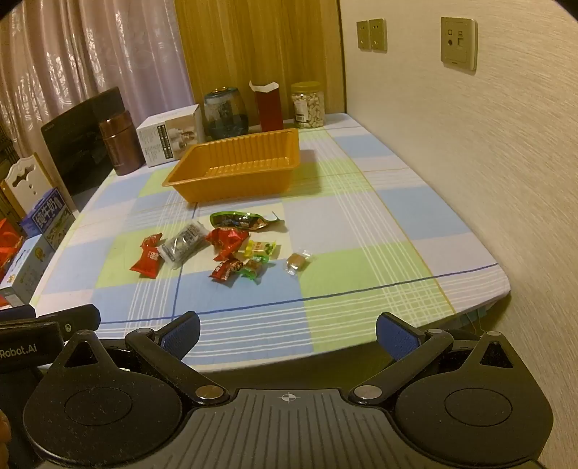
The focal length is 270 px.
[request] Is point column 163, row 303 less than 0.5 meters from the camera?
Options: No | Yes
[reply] Yes
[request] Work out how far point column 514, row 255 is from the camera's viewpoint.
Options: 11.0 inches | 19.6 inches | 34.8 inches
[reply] 11.0 inches
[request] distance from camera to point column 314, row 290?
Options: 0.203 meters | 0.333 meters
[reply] 0.333 meters
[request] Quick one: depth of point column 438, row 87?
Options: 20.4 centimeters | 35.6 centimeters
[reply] 35.6 centimeters
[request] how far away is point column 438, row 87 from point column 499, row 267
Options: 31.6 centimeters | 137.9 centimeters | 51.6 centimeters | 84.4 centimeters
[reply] 31.6 centimeters
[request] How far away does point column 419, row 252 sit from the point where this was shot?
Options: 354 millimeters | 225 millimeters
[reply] 354 millimeters
